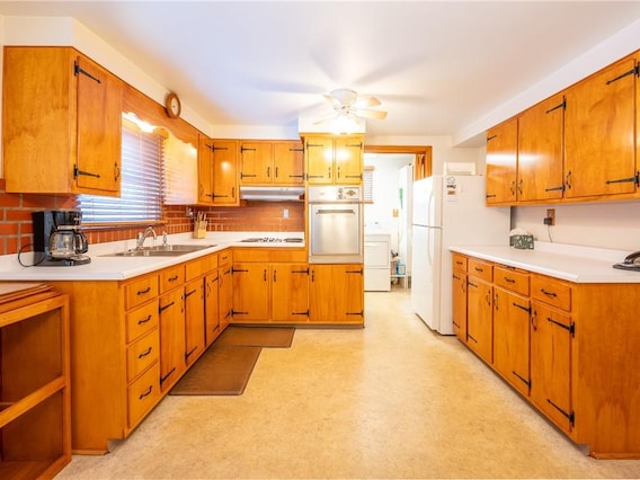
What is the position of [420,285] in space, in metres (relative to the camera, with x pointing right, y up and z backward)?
(1.18, -0.54, -3.95)

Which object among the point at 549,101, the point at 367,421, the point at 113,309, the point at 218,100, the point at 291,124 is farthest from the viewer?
the point at 291,124

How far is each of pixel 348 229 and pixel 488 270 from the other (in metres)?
1.49

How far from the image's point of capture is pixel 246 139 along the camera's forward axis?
409 cm

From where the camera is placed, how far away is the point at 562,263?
7.22 feet

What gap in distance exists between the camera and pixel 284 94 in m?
2.99

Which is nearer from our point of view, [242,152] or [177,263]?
[177,263]

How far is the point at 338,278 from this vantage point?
3745 millimetres

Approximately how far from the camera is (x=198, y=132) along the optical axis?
3768mm

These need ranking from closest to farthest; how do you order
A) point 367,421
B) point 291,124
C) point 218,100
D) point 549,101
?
point 367,421, point 549,101, point 218,100, point 291,124

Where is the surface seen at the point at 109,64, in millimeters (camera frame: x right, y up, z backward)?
(-1384, 1154, -2188)

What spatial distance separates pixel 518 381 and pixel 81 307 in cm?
271

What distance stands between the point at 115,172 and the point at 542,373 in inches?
118

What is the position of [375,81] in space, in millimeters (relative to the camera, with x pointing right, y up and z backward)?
(447, 1272, -2700)

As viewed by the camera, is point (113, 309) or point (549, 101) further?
point (549, 101)

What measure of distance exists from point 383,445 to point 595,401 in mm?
1127

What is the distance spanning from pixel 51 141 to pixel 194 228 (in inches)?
91.9

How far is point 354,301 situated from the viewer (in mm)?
3750

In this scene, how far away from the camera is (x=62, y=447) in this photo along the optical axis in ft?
5.50

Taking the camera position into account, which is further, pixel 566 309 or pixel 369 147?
pixel 369 147

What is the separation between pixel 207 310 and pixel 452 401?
2.07 metres

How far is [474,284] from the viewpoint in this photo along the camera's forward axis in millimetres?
2980

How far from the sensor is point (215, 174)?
408 cm
